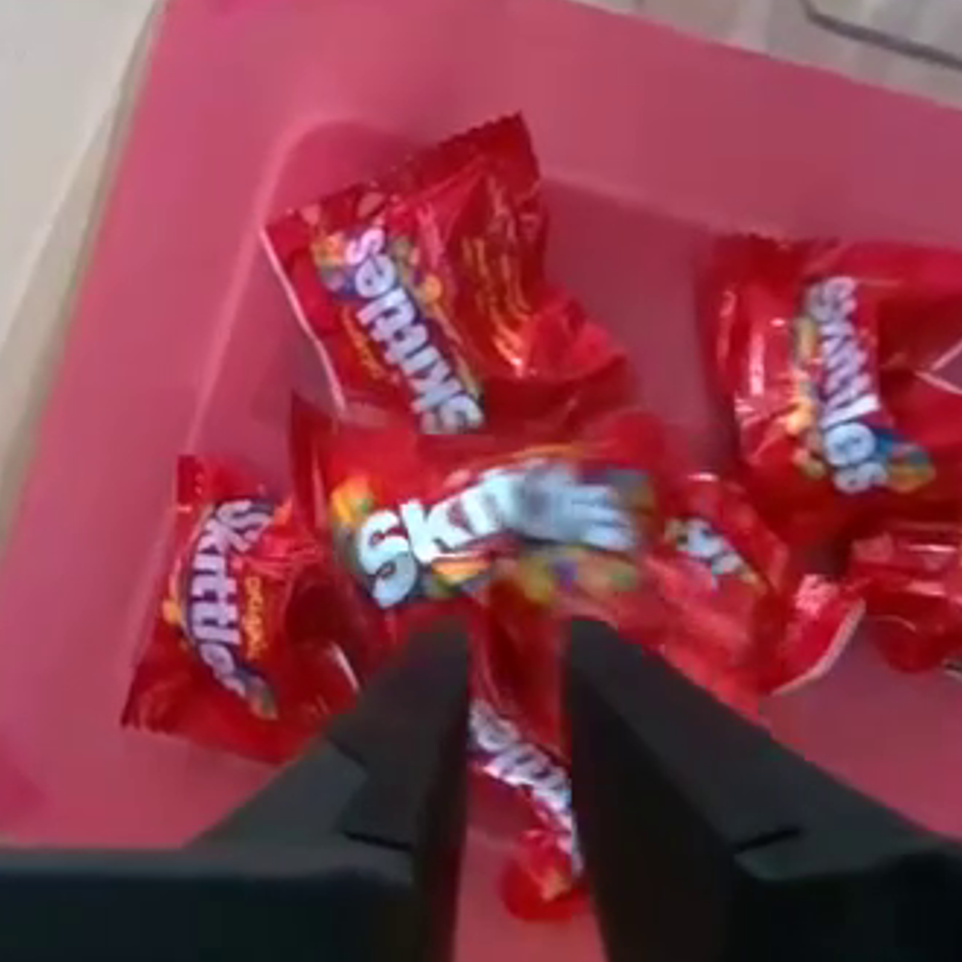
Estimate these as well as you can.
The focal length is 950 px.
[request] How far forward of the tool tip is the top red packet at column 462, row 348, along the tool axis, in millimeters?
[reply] Roughly 121 mm ahead of the tips.
